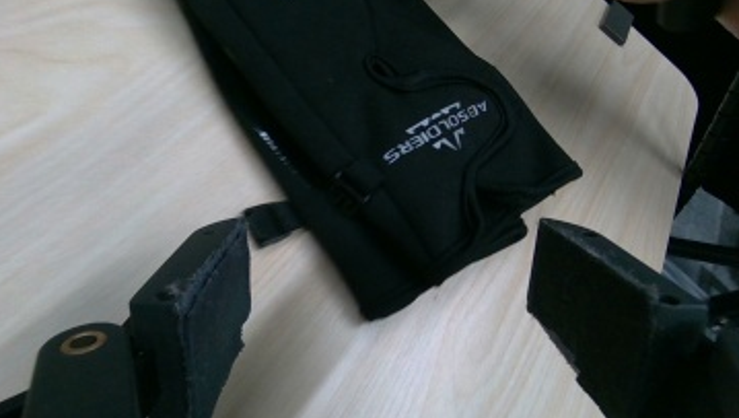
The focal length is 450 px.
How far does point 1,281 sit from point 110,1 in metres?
0.106

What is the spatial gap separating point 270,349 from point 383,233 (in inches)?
2.03

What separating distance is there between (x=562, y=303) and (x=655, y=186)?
0.692ft

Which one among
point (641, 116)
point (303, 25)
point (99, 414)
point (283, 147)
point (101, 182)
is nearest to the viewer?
point (99, 414)

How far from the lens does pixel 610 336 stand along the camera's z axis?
3.06 inches

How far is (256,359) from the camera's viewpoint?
13.0 cm

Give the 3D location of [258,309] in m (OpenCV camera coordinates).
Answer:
(-0.034, 0.031, 0.136)

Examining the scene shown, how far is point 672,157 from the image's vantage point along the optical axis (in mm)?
282

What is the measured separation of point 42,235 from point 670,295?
0.477ft

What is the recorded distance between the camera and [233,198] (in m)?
0.148

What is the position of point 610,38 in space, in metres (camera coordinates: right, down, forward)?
(0.165, -0.117, 0.314)

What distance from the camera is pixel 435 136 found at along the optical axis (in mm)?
171

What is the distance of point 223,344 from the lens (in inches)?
3.29

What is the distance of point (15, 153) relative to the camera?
0.410 ft

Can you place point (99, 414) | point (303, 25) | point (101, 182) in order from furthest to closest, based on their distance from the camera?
point (303, 25), point (101, 182), point (99, 414)

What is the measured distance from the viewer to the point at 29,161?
0.412ft

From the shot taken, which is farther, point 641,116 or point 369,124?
point 641,116

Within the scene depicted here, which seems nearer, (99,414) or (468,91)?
(99,414)

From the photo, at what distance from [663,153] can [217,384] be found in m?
0.296

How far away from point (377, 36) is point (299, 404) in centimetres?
14.6

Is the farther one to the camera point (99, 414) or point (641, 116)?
point (641, 116)

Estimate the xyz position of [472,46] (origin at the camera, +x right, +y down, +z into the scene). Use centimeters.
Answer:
(5.4, -8.6, 24.1)

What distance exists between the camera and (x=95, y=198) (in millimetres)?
129
